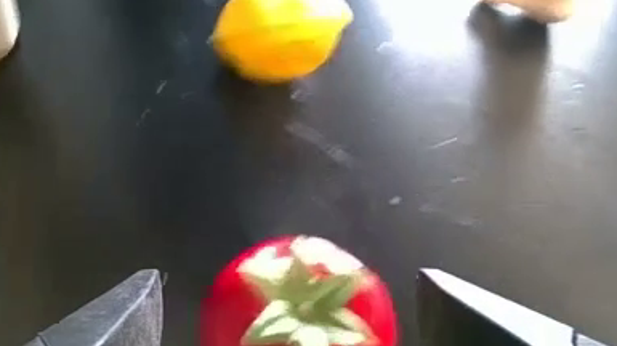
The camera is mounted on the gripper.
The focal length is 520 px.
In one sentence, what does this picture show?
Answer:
A robot gripper's two fingers are on either side of a red tomato on a dark, shiny surface, with a yellow lemon-like object and other partly visible items farther back.
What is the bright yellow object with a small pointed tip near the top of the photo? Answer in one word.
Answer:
Lemon
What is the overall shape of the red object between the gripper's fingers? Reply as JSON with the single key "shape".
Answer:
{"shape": "round"}
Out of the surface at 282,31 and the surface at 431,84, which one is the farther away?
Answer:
the surface at 431,84
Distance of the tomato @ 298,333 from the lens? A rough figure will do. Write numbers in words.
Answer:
fifteen centimetres
